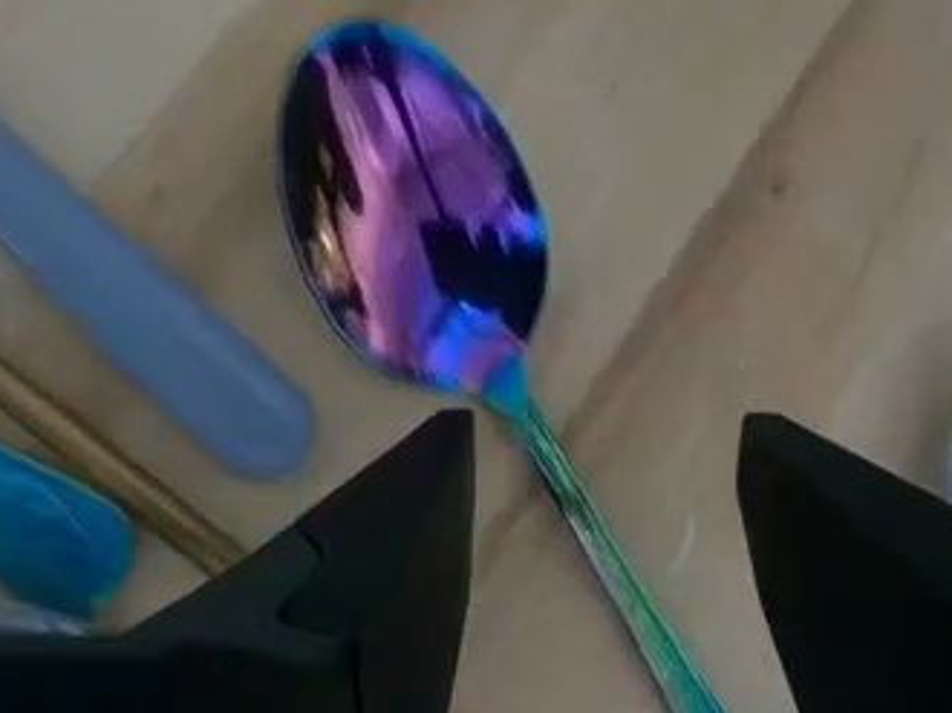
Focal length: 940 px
Would pushing the iridescent purple spoon located at (408, 197) to the left, as seen from the camera, move it toward the teal handle located at (18, 518)? yes
Imagine looking back at the camera from the far side of the scene. Would the teal handle located at (18, 518) be on your right or left compared to the iridescent purple spoon located at (408, 197)? right
